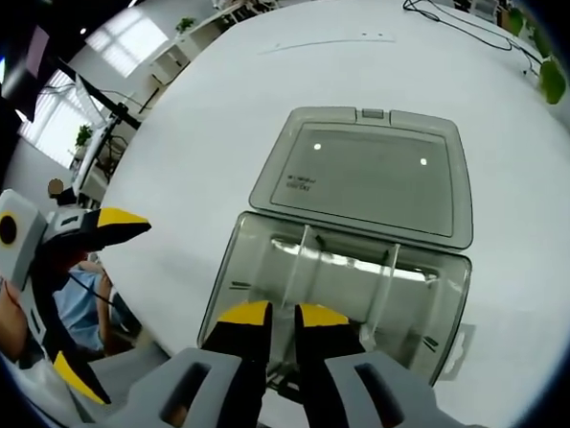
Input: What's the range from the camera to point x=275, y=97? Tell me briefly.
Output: Looking through the camera, point x=275, y=97 is about 25.9 cm away.
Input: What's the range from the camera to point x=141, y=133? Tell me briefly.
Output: Looking through the camera, point x=141, y=133 is about 47.3 cm away.
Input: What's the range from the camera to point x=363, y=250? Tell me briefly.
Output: Looking through the camera, point x=363, y=250 is about 13.4 cm away.
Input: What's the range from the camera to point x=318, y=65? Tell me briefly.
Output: Looking through the camera, point x=318, y=65 is about 25.6 cm away.
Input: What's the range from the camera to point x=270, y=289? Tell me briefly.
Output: Looking through the camera, point x=270, y=289 is about 16.3 cm away.
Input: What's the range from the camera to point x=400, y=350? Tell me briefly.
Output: Looking through the camera, point x=400, y=350 is about 10.6 cm away.
